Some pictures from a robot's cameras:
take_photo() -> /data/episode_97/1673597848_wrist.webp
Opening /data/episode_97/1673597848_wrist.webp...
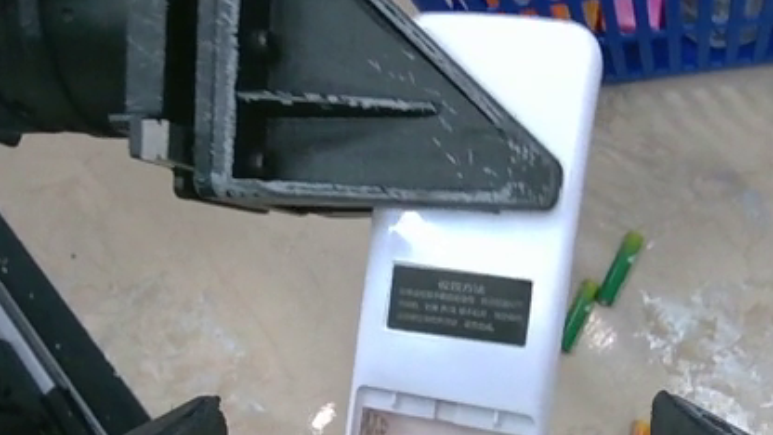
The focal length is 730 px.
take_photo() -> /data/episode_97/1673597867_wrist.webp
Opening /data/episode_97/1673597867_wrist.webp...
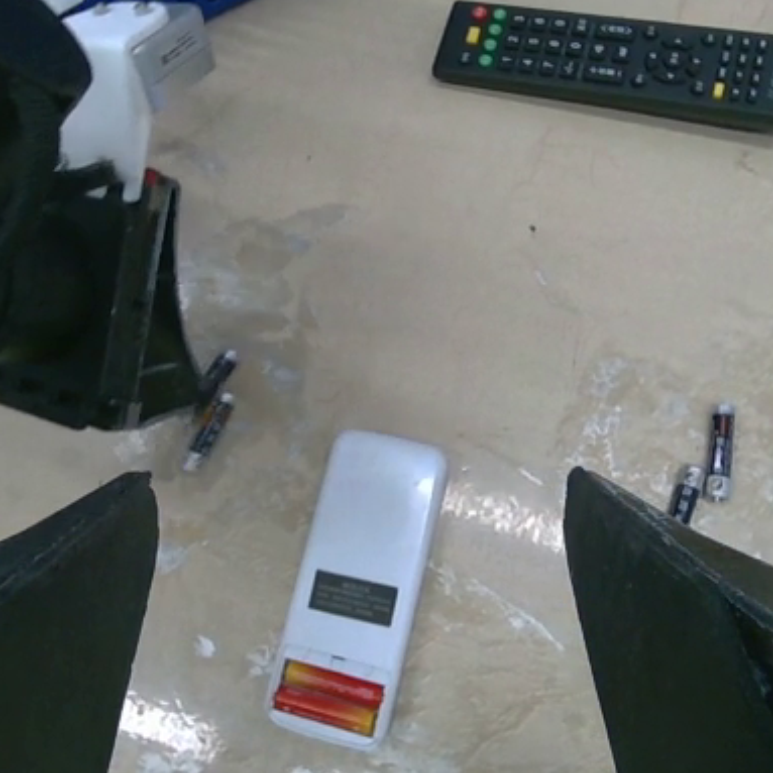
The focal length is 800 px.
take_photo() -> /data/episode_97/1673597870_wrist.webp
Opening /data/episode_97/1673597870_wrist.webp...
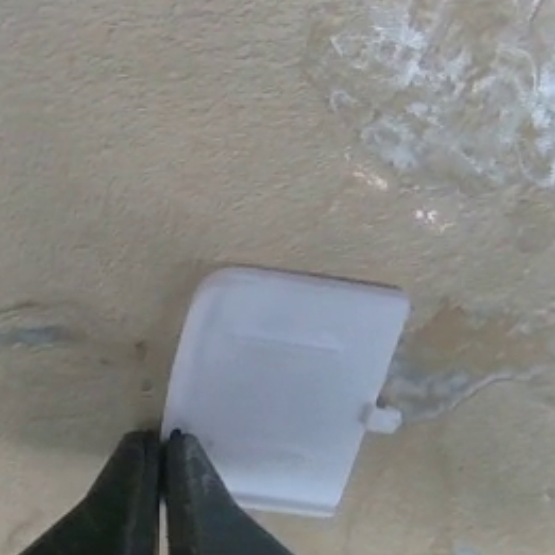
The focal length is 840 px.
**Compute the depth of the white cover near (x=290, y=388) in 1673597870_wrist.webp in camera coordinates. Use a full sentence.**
The white cover near (x=290, y=388) in 1673597870_wrist.webp lies at roughly 5.6 in from the camera.

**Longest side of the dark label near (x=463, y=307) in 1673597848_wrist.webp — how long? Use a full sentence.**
At its longest, the dark label near (x=463, y=307) in 1673597848_wrist.webp measures roughly 1.4 in.

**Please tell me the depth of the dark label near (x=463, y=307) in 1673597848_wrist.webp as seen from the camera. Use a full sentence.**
The camera sees the dark label near (x=463, y=307) in 1673597848_wrist.webp at a depth of 7.4 in.

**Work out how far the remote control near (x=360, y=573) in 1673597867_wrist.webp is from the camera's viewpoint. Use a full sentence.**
From the lens, the remote control near (x=360, y=573) in 1673597867_wrist.webp is about 13.6 in away.

